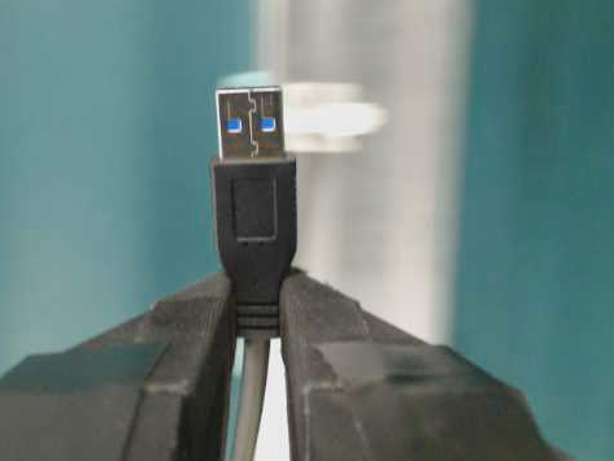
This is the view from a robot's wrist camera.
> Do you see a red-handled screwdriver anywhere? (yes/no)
no
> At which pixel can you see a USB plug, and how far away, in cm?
<253, 198>, 14.1 centimetres
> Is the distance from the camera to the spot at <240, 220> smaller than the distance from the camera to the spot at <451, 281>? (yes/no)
yes
